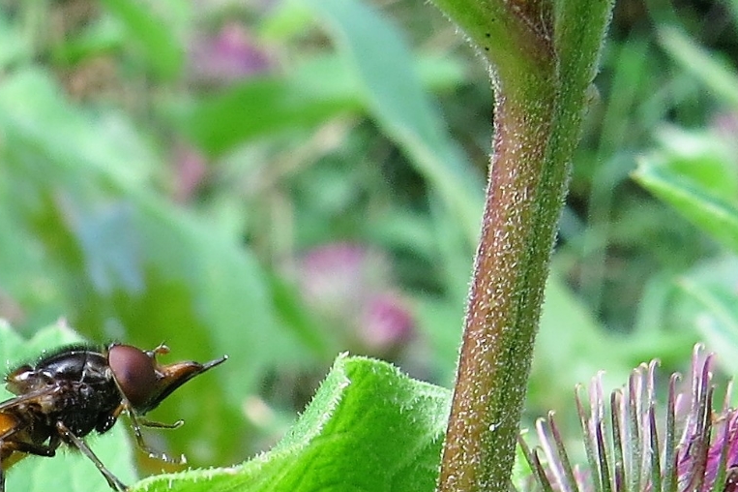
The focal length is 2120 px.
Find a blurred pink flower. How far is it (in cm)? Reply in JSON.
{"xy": [355, 296], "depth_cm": 32.8}
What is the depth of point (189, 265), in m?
0.210
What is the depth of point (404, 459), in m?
0.096
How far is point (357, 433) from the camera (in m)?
0.093
